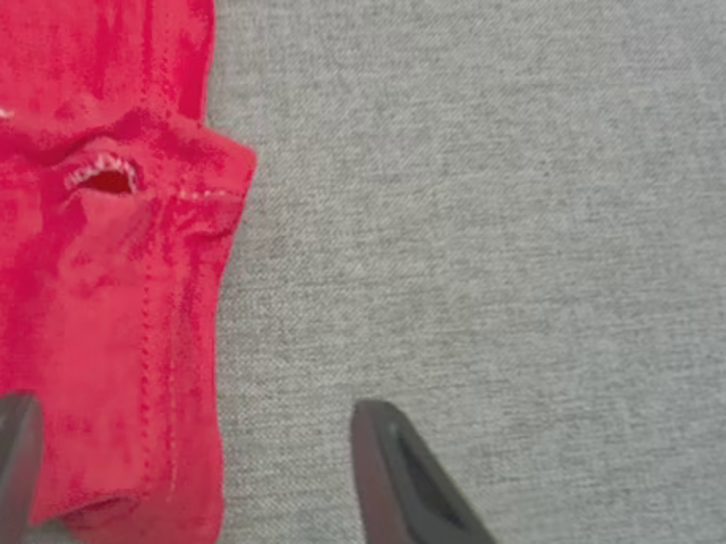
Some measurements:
Question: Guess how far the spot at 241,410 is from the lens. (Unit: inches) Round it. Say it as you would aloud.
Answer: Six inches

Question: quick q: the spot at 111,117 under 10 inches from the cam? (yes/no)
Answer: Yes

Question: Given the spot at 484,260 and the spot at 184,438, return the one closer to the camera.
Answer: The spot at 184,438

Question: Camera distance of the spot at 639,367? (Unit: inches) Round it. Say it as you would aloud.
Answer: Seven inches

